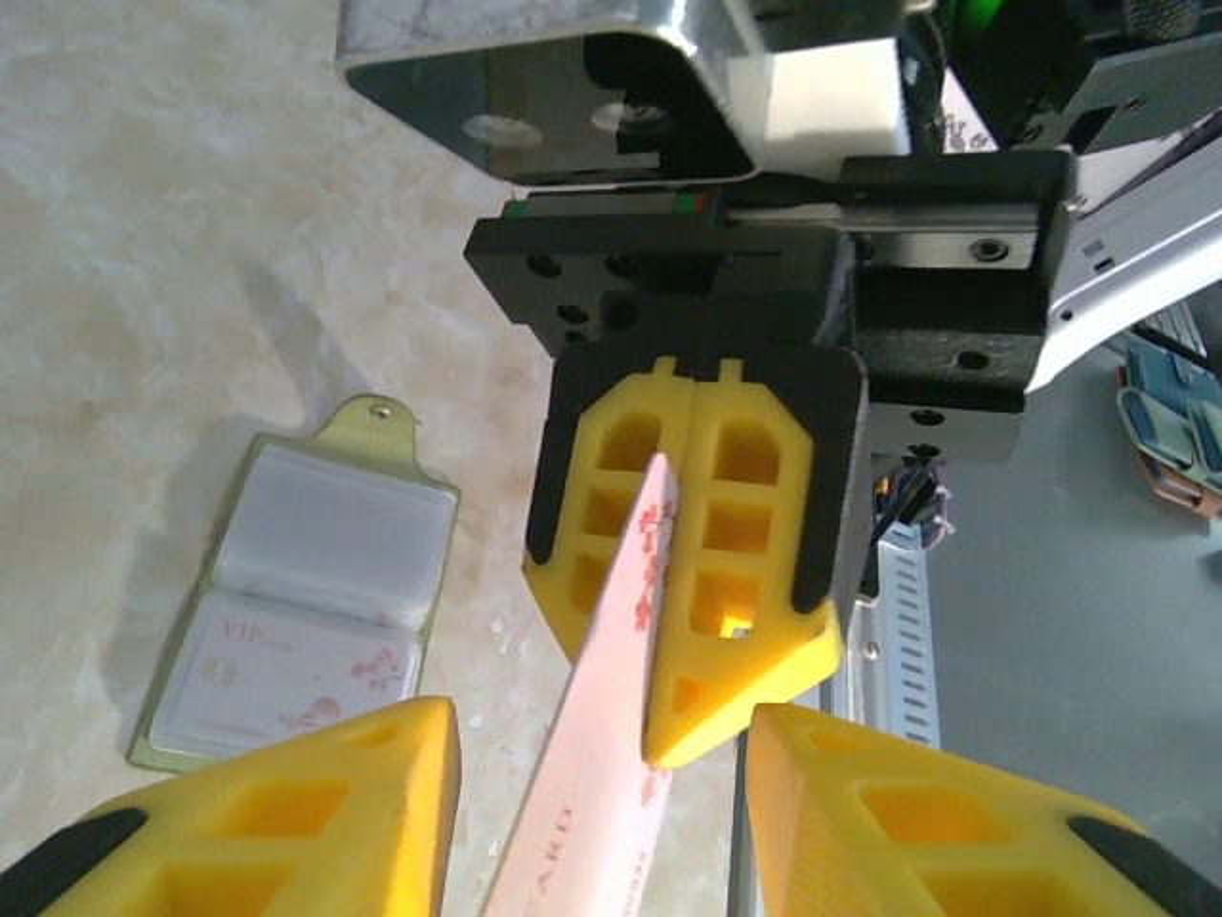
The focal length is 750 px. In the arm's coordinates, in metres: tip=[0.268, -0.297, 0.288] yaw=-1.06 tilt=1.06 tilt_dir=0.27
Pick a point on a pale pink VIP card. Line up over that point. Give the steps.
Pale pink VIP card: pixel (579, 851)
Where the gripper would land: (573, 754)
Gap right in the picture ≈ 0.005 m
Gap up in the picture ≈ -0.011 m
Picture right, in the arm's axes = (cos(yaw), sin(yaw)) = (cos(-1.06), sin(-1.06)) = (0.489, -0.872)
Picture up, in the arm's axes = (-sin(yaw), cos(yaw)) = (0.872, 0.489)
Move = gap right × picture right + gap up × picture up = 0.005 × (0.489, -0.872) + (-0.011) × (0.872, 0.489) = (-0.007, -0.010) m
New position = tip + move = (0.268, -0.297) + (-0.007, -0.010) = (0.261, -0.307) m
Length of the move = √((-0.007)² + (-0.010)²) = 0.012 m
Already lined up (within 0.02 m)? 0.012 < 0.02, so yes
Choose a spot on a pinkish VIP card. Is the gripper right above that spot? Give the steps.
Pinkish VIP card: pixel (264, 673)
Where the gripper would land: (573, 754)
Gap right in the picture ≈ -0.045 m
Gap up in the picture ≈ 0.071 m
Picture right, in the arm's axes = (cos(yaw), sin(yaw)) = (cos(-1.06), sin(-1.06)) = (0.489, -0.872)
Picture up, in the arm's axes = (-sin(yaw), cos(yaw)) = (0.872, 0.489)
Move = gap right × picture right + gap up × picture up = -0.045 × (0.489, -0.872) + 0.071 × (0.872, 0.489) = (0.040, 0.074) m
New position = tip + move = (0.268, -0.297) + (0.040, 0.074) = (0.308, -0.223) m
Length of the move = √(0.040² + 0.074²) = 0.084 m
Lined up (within 0.02 m)? 0.084 ≥ 0.02, so no
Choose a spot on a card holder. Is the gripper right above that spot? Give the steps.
Card holder: pixel (298, 635)
Where the gripper would land: (573, 754)
Gap right in the picture ≈ -0.035 m
Gap up in the picture ≈ 0.089 m
Picture right, in the arm's axes = (cos(yaw), sin(yaw)) = (cos(-1.06), sin(-1.06)) = (0.489, -0.872)
Picture up, in the arm's axes = (-sin(yaw), cos(yaw)) = (0.872, 0.489)
Move = gap right × picture right + gap up × picture up = -0.035 × (0.489, -0.872) + 0.089 × (0.872, 0.489) = (0.060, 0.074) m
New position = tip + move = (0.268, -0.297) + (0.060, 0.074) = (0.328, -0.223) m
Length of the move = √(0.060² + 0.074²) = 0.095 m
Lined up (within 0.02 m)? 0.095 ≥ 0.02, so no
